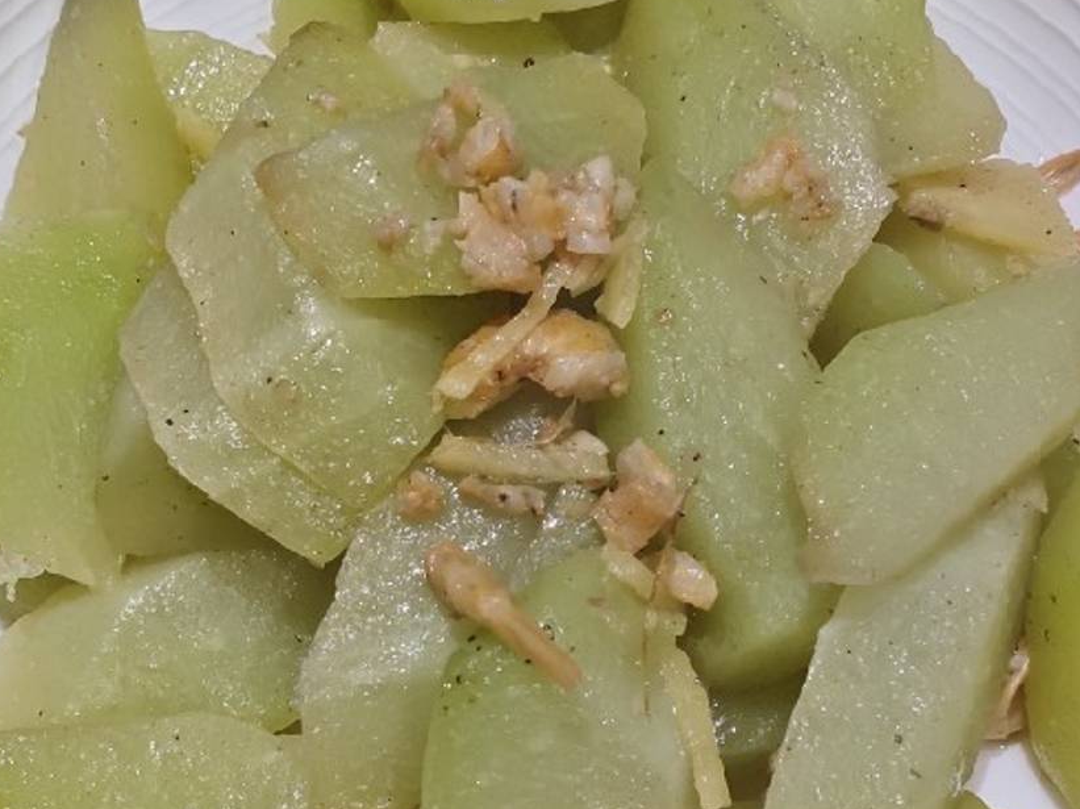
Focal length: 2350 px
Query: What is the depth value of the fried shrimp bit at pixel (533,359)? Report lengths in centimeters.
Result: 28.2 centimeters
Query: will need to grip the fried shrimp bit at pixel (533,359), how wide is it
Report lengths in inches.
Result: 0.4 inches
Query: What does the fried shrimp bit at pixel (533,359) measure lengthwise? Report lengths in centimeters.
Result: 2.2 centimeters
